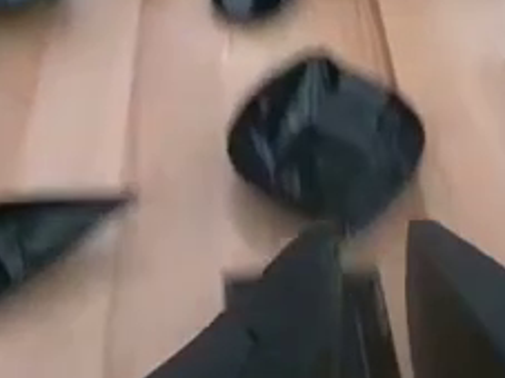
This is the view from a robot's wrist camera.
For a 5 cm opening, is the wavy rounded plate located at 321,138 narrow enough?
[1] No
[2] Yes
1
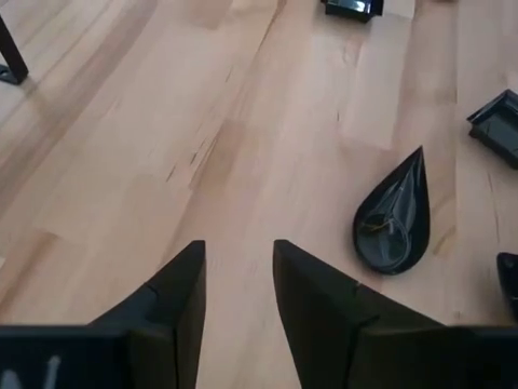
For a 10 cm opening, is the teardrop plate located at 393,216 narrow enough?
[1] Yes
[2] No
1
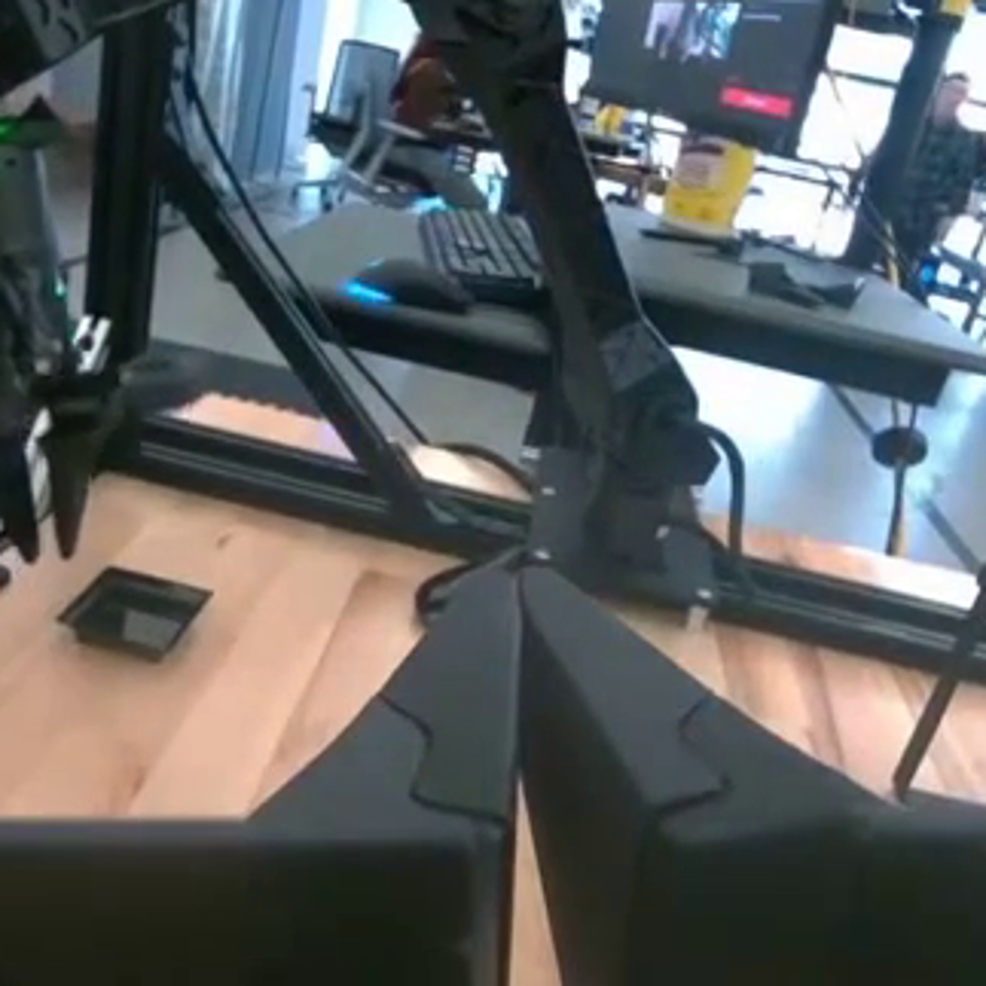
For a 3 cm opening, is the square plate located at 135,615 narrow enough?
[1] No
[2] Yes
1
